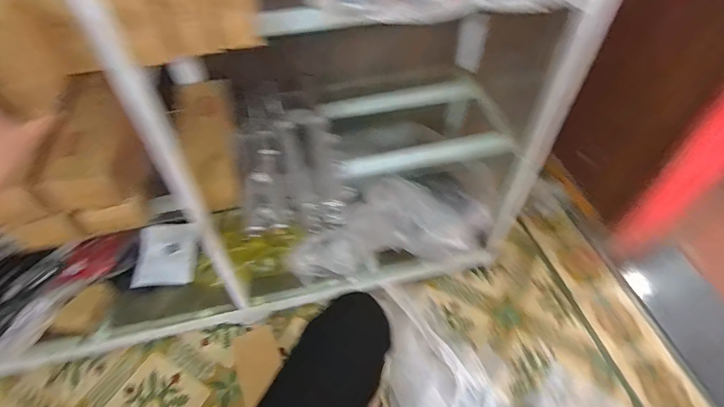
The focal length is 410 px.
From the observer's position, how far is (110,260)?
1079 mm

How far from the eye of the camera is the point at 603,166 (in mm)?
1195

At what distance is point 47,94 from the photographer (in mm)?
497

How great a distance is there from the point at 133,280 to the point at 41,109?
69.9cm

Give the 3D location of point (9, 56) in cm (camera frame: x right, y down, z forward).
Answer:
(-37.6, -15.6, 43.4)

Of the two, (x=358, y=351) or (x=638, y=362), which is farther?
(x=638, y=362)

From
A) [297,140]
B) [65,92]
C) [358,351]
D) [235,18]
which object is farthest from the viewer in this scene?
[297,140]

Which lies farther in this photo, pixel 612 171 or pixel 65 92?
pixel 612 171

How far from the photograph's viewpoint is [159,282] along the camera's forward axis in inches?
43.53

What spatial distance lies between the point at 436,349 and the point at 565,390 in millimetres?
339

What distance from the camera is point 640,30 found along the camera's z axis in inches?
39.39

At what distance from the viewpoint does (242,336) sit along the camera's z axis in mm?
1124

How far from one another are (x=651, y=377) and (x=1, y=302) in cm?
167.0

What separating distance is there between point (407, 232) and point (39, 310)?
0.94 m

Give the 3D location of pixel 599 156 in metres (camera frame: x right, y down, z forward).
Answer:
(0.697, -0.138, 1.197)

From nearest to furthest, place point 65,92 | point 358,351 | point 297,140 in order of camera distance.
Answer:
point 358,351, point 65,92, point 297,140

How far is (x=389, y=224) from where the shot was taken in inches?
40.04

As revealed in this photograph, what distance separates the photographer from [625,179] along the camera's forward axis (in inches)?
45.48

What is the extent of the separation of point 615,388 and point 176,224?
125.8cm

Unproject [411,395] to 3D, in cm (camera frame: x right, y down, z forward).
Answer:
(12.4, 48.4, 103.1)

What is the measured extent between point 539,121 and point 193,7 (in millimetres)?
670

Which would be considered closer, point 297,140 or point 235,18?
point 235,18

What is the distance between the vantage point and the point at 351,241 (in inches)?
43.08
